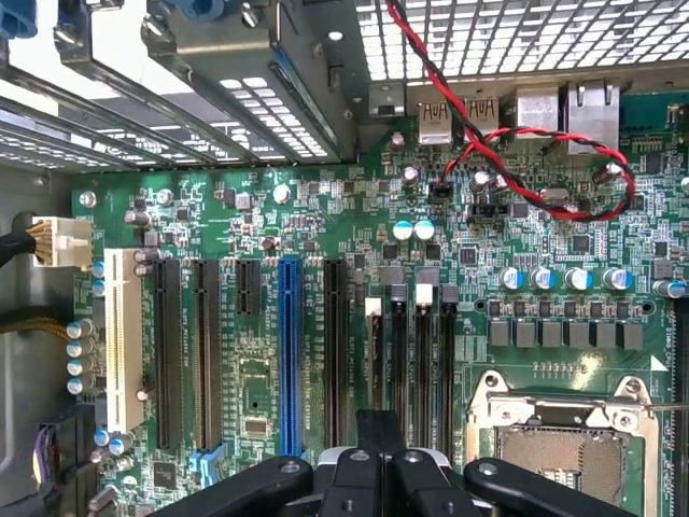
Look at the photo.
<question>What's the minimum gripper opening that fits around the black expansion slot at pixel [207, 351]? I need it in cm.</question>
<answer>1.2 cm</answer>
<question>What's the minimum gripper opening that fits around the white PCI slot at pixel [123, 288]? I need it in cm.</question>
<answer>1.6 cm</answer>
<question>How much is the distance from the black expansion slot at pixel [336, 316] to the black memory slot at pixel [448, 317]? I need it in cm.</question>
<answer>4.8 cm</answer>
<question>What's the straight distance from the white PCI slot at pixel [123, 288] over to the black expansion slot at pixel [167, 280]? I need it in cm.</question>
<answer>2.0 cm</answer>
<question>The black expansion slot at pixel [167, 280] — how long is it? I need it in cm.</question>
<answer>8.8 cm</answer>
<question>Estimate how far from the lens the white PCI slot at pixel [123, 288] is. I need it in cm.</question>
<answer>19.4 cm</answer>
